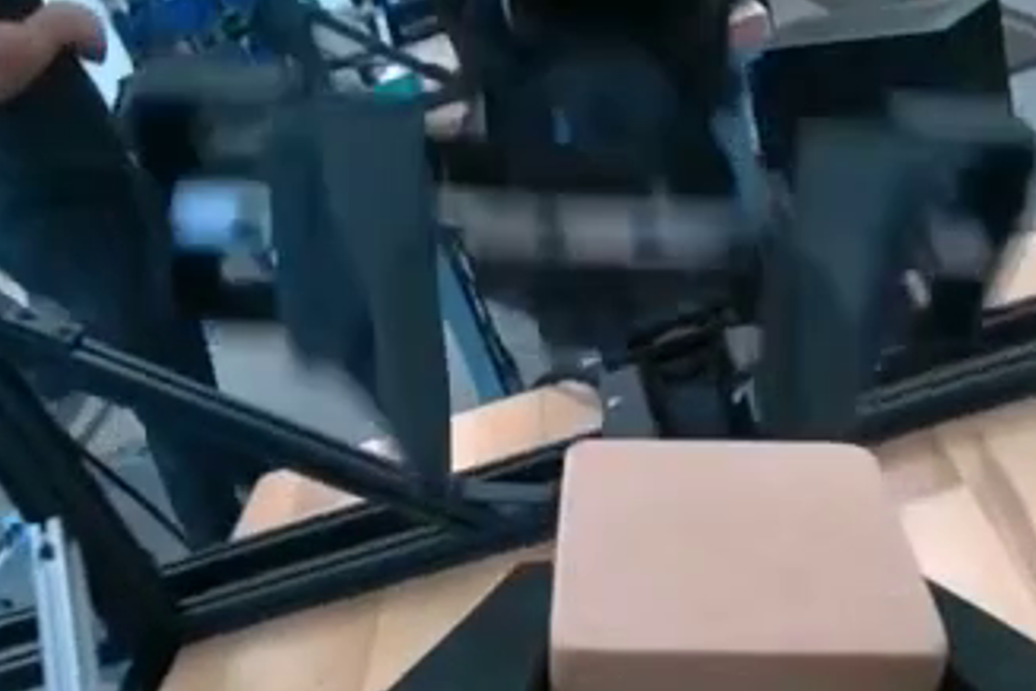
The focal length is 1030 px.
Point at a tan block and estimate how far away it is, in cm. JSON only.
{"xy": [742, 613], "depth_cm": 8.3}
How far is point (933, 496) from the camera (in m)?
0.52
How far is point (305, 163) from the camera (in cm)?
19.7
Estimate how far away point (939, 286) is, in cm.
23.5
